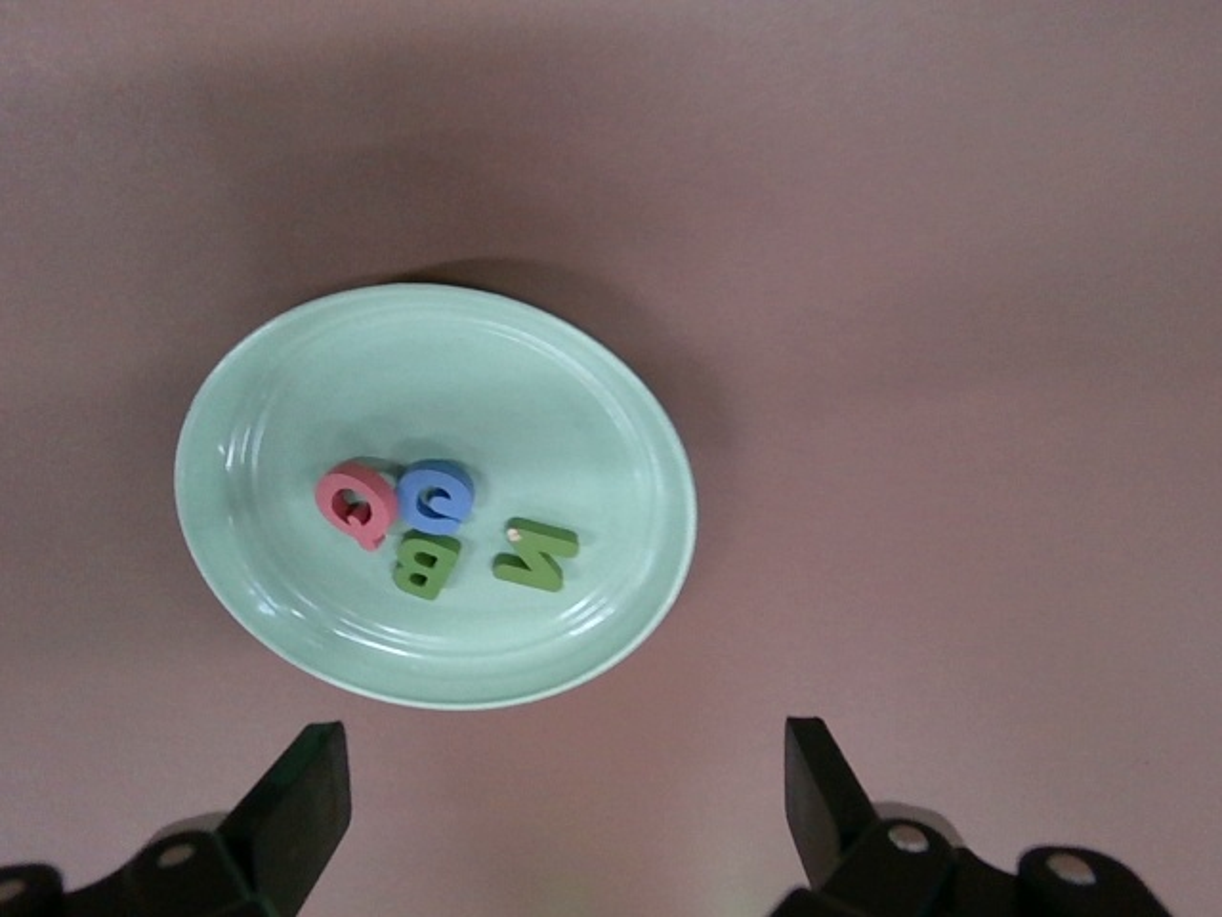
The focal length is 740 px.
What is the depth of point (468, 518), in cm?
30.9
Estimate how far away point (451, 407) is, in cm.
28.3
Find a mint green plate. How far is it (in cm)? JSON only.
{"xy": [401, 373], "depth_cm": 27.5}
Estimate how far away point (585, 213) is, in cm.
25.4
